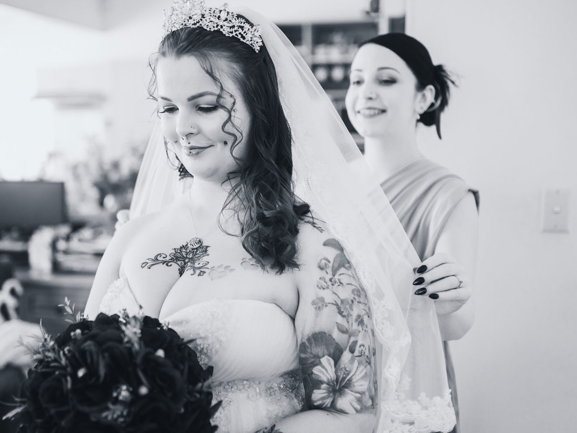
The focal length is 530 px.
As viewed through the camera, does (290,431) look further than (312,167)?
No

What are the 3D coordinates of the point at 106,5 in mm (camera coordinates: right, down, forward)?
(-1964, -2264, 5691)

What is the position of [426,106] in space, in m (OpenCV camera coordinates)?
(0.38, -0.30, 1.52)

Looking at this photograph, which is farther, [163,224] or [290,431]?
[163,224]

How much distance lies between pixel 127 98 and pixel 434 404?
5.34m

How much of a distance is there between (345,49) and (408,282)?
4.54 m

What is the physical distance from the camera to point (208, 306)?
2.89 feet

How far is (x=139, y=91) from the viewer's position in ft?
19.1

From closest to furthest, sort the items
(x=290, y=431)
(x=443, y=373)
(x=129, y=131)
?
(x=290, y=431), (x=443, y=373), (x=129, y=131)

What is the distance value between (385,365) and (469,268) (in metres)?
0.41

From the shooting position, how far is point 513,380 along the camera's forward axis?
5.74 feet

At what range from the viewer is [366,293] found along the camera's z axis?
3.26 ft

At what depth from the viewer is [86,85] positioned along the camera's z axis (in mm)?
5873

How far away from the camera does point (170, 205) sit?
1122 mm

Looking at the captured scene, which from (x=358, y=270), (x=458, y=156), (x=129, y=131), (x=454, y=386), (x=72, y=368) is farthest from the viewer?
(x=129, y=131)

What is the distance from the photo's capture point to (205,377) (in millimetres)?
780

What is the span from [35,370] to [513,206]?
4.83ft

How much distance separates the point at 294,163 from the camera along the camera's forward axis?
109cm

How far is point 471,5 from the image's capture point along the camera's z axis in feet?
5.53

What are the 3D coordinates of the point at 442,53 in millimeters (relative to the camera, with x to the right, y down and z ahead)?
(474, -504, 1715)

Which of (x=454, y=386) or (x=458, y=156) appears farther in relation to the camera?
(x=458, y=156)

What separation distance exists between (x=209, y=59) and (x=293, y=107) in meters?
0.19

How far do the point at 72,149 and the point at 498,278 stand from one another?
545 cm
